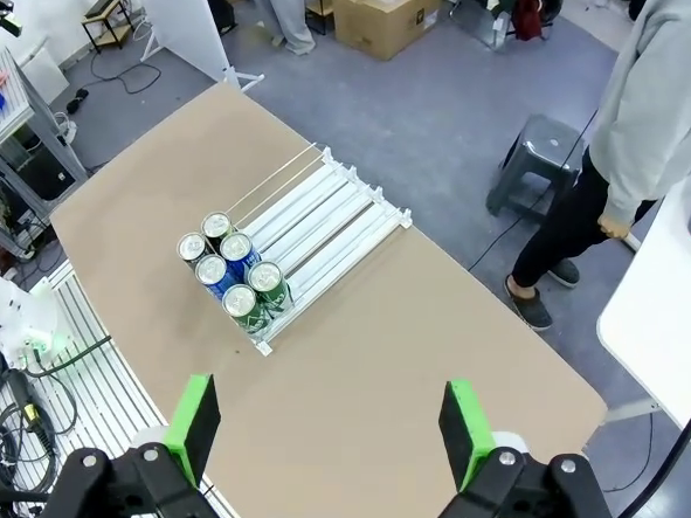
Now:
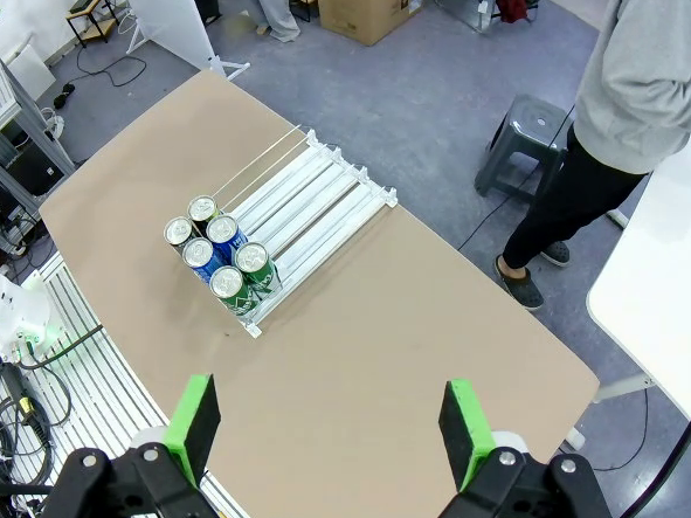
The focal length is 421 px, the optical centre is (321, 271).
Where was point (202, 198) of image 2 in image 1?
[216, 214]
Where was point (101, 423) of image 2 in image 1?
[106, 434]
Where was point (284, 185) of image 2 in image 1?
[298, 203]
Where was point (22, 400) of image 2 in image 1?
[27, 407]
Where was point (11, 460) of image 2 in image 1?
[14, 465]
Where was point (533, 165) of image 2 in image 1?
[545, 185]
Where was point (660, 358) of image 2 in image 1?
[667, 384]
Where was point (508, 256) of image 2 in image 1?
[517, 275]
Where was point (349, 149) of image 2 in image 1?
[362, 165]
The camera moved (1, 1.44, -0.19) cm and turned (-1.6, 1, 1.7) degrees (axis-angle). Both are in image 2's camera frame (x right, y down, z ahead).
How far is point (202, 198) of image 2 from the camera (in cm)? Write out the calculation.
In image 1: (216, 214)
Lens distortion: small
Corrected for the turn = (216, 214) rotated by (1.6, -1, -1.7) degrees = (206, 205)
Disparity in y = 205 - 198 = 7 px, too small to triangulate
Depth by eye ≈ 71.5 cm
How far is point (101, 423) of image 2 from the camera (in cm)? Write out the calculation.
In image 1: (106, 434)
Lens distortion: too large to triangulate
Depth by eye ≈ 82.8 cm
